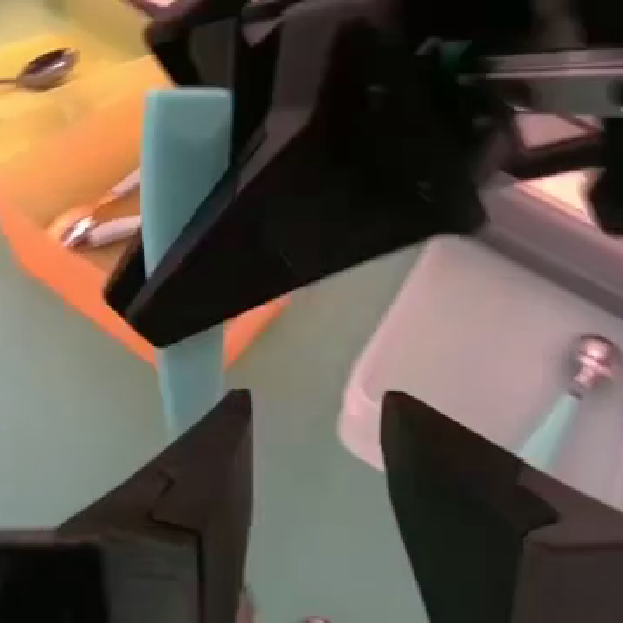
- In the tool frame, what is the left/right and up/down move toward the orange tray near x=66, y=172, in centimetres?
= left: 15.4, then up: 1.7
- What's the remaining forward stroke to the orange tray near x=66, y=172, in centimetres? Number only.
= 30.7
